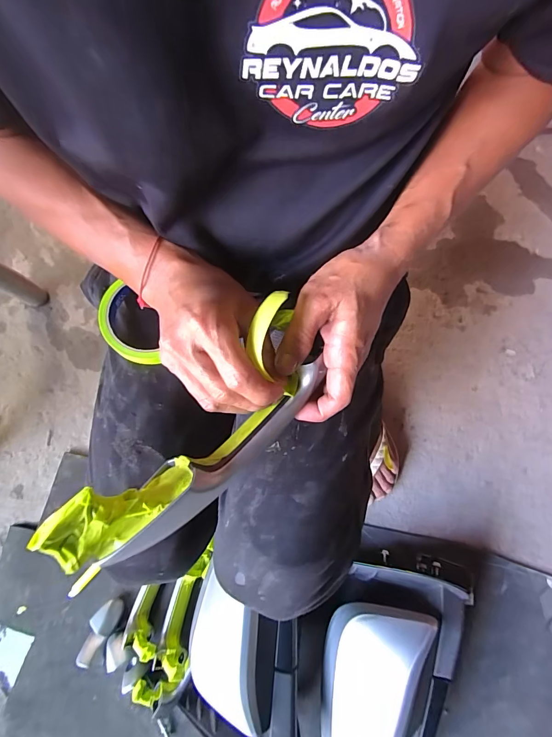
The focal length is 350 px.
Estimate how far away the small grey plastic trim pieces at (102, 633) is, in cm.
58.4
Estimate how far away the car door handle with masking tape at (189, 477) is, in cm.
24.2
